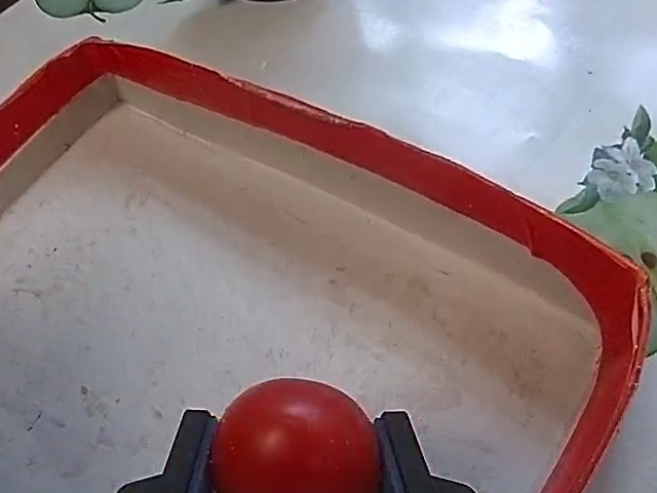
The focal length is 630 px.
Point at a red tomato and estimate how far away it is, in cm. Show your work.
Pixel: (294, 451)
Opposite edges: (210, 459), (378, 459)
Span in pixels = 378 − 210 = 168 px
Actual span ≈ 2.8 cm
Distance = focal length × actual span ÷ span in pixels = 630 × 2.8 ÷ 168 = 10.5 cm
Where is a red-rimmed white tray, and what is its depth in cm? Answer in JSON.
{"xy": [168, 233], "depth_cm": 18.9}
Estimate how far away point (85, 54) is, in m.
0.211
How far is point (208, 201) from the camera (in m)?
0.194
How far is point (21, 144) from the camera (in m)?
0.210
